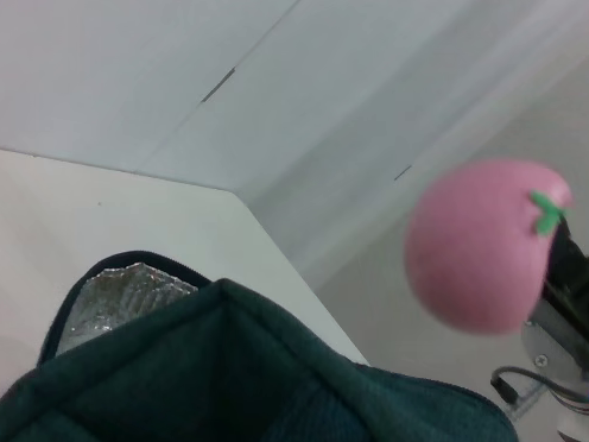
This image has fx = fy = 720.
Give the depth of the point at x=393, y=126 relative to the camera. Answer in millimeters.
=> ~1126mm
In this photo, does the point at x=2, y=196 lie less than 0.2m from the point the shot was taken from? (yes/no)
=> No
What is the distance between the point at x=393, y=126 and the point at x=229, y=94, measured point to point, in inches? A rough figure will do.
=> ~18in
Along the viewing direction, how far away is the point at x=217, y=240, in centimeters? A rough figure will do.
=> ~80cm
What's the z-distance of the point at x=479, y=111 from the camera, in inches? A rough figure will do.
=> ~55in
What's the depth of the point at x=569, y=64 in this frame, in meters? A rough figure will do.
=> ~1.56m
